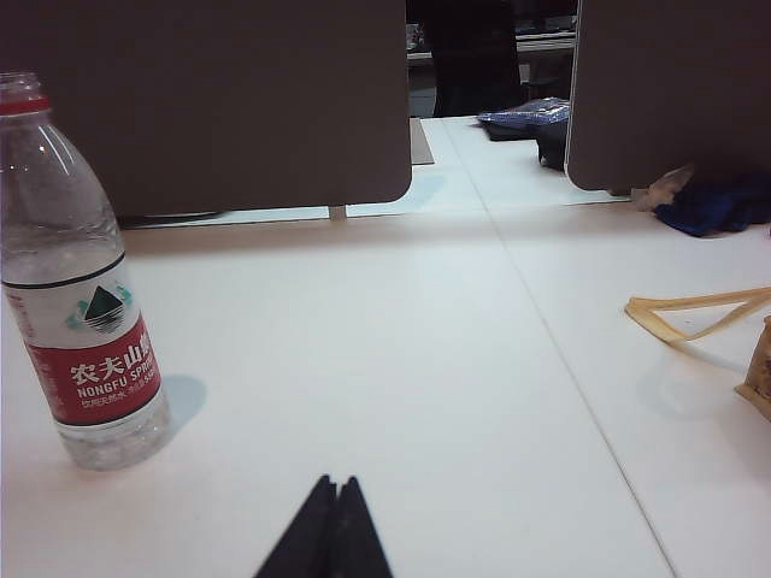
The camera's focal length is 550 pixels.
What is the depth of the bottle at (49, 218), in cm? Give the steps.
Actual size ≈ 22.8 cm
Edges: (8, 74), (120, 466)
Apparent size = √((120 − 8)² + (466 − 74)²) = 408 px
Depth = focal length × actual size ÷ apparent size = 550 × 22.8 ÷ 408 = 30.7 cm
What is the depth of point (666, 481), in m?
0.31
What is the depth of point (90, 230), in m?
0.29
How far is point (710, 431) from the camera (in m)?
0.34
